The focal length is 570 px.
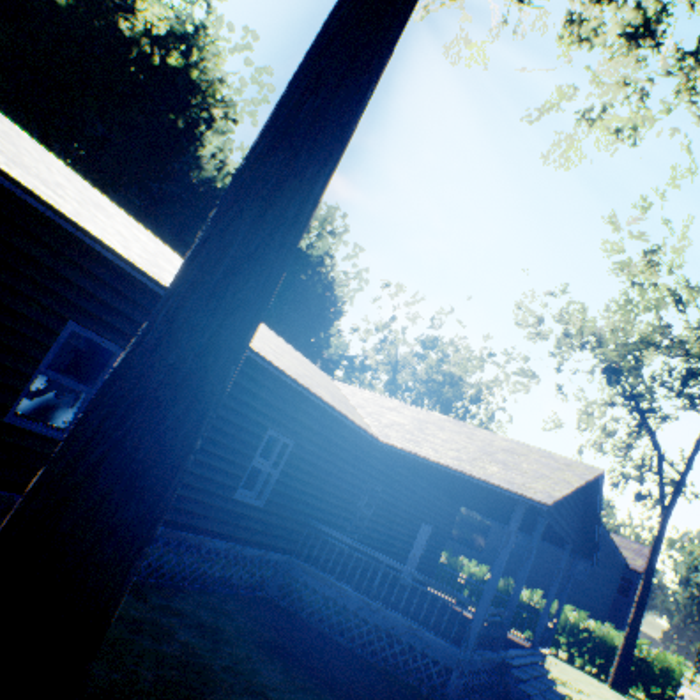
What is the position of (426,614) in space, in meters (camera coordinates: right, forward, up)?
(2.16, 15.33, -7.24)

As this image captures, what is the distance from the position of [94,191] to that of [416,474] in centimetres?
1217

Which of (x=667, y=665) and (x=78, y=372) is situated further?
(x=667, y=665)

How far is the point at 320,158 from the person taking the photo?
3967 millimetres

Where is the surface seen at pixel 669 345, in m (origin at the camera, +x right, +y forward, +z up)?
(16.39, 27.30, 0.21)

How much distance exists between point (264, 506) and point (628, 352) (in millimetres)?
22580

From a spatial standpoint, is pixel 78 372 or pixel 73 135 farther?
pixel 73 135

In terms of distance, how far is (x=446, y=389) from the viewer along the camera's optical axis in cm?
6646

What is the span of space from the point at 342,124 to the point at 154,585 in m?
9.98

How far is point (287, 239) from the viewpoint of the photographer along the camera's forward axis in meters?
3.85

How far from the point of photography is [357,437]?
15.5 meters

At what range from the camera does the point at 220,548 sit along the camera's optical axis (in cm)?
1235

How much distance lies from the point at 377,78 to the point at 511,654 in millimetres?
14473

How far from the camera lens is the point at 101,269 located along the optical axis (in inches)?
347

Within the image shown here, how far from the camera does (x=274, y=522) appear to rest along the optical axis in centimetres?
1350

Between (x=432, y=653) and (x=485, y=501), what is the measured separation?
18.9ft

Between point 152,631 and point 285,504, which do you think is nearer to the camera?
point 152,631

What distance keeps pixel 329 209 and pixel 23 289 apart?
1775 inches

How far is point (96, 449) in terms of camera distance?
3.26 metres

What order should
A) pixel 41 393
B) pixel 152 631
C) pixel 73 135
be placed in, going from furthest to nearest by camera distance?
pixel 73 135 > pixel 41 393 > pixel 152 631

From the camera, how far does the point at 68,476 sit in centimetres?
323

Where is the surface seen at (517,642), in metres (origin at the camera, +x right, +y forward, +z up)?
(5.49, 17.93, -9.55)

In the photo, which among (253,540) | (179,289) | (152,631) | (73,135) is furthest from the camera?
(73,135)
